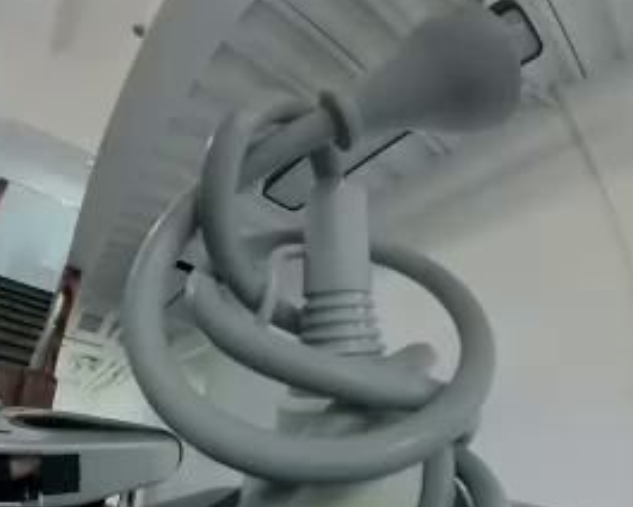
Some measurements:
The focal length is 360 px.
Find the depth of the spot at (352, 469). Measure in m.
0.057 m
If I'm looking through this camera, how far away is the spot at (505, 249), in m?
1.178 m
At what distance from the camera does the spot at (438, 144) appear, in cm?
160.5 cm
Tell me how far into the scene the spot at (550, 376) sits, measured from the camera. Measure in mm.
896 mm
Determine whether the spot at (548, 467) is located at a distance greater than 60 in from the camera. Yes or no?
no
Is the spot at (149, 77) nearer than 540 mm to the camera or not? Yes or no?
no
